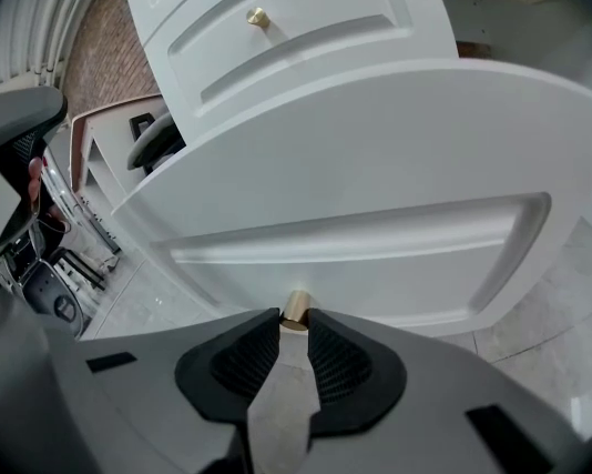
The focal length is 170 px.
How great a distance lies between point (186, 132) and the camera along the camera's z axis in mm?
205

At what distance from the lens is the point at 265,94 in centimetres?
15.5

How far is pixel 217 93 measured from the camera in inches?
6.33

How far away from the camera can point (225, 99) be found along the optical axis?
16.4 cm

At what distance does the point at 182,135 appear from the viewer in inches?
8.28

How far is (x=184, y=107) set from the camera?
177mm

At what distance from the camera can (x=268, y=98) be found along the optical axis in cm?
15.7

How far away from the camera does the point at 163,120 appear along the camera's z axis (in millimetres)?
284

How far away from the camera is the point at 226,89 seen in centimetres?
15.6
